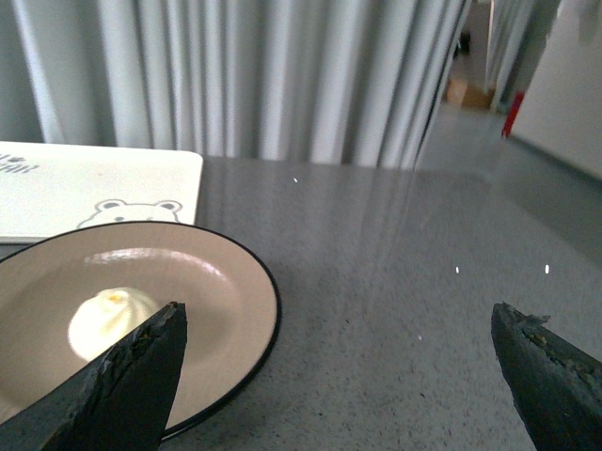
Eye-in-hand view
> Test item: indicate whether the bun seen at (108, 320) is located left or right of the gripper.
left
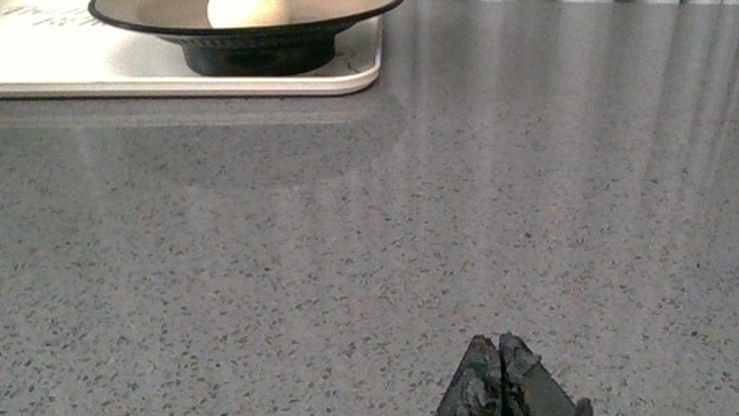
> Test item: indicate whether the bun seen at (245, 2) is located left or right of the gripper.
left
